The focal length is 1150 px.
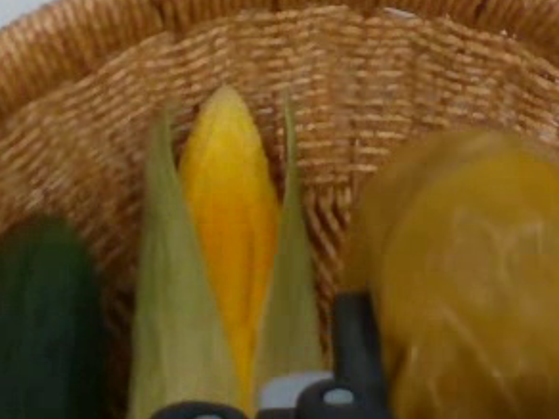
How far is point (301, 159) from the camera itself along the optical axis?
1.009ft

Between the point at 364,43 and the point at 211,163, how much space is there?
0.05 metres

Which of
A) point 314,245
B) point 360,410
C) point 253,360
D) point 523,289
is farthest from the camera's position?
point 314,245

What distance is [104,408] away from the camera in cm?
29.4

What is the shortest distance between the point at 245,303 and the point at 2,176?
70mm

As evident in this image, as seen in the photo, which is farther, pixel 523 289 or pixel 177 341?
pixel 177 341

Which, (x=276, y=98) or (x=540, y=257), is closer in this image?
(x=540, y=257)

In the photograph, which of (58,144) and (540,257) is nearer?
(540,257)

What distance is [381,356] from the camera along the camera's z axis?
0.562 feet

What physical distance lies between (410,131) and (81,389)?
106 mm

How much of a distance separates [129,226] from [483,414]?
6.34 inches

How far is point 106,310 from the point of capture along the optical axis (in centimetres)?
30.3

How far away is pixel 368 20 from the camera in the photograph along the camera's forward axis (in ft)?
0.94

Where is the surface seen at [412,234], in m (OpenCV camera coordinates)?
(0.021, 0.004, 0.178)

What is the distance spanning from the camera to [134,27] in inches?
11.17

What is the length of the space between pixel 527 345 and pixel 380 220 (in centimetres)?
3.5

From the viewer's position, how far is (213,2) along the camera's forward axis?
284 millimetres

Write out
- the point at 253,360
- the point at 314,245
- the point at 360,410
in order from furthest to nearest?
the point at 314,245 > the point at 253,360 > the point at 360,410

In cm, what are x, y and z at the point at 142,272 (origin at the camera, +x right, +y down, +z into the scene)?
(-3.4, 1.6, 28.6)

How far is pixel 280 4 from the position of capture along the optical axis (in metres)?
0.29

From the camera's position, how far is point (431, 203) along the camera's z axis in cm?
17.9

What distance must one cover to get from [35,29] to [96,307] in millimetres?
70

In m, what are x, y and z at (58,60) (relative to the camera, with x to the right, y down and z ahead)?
(-0.053, -0.036, 0.281)
